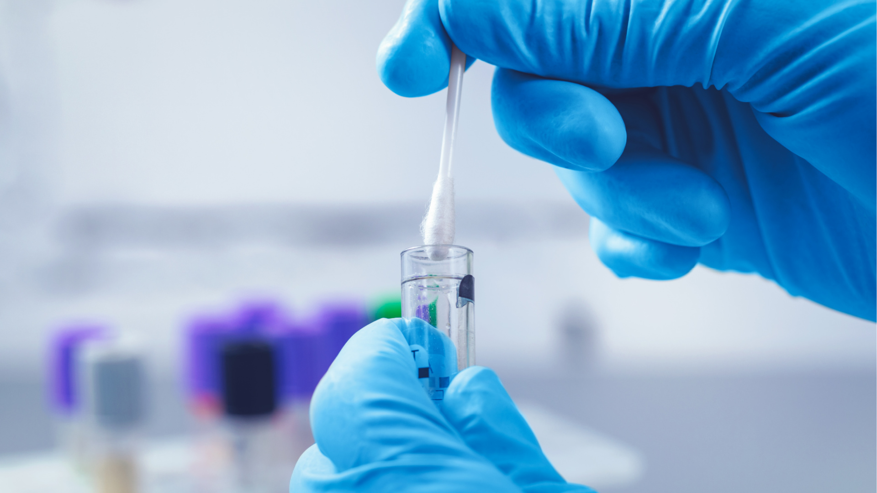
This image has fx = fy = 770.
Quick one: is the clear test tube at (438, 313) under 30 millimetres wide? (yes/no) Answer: yes
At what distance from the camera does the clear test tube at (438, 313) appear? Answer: It's about 138 millimetres away.
